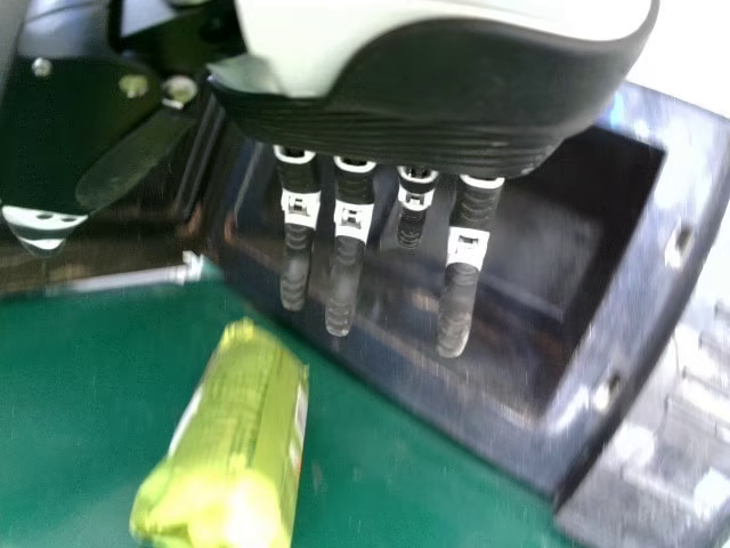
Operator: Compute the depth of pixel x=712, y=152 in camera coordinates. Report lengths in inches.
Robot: Pixel x=712, y=152 has a depth from the camera of 7.1 inches.
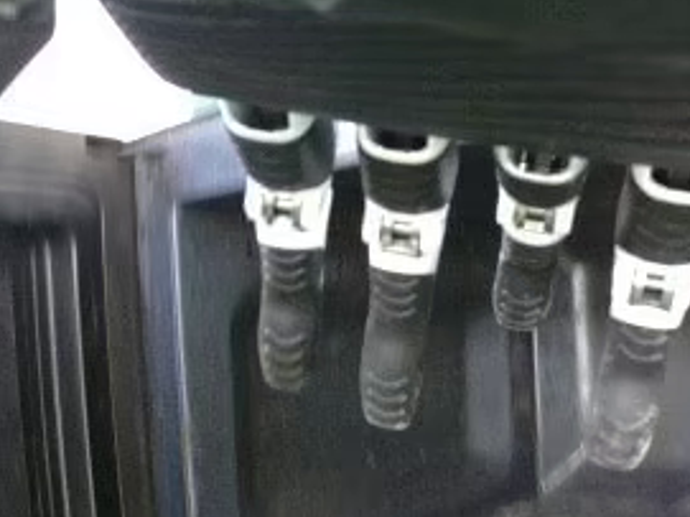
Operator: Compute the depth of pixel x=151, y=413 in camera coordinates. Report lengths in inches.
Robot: Pixel x=151, y=413 has a depth from the camera of 15.3 inches.
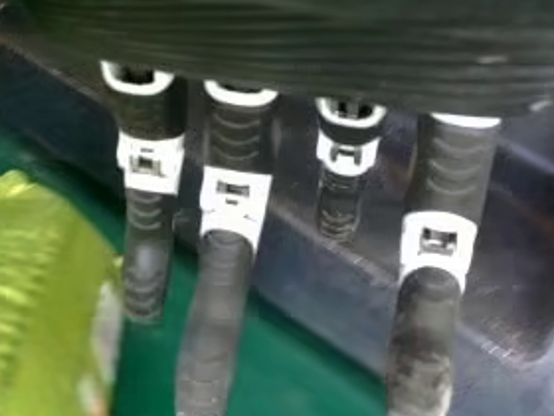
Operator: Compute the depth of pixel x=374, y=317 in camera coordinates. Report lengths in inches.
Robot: Pixel x=374, y=317 has a depth from the camera of 10.4 inches.
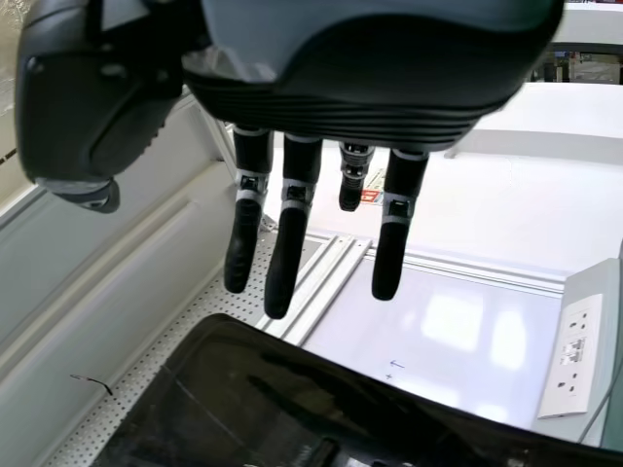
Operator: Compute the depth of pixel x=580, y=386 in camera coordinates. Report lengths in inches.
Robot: Pixel x=580, y=386 has a depth from the camera of 13.8 inches.
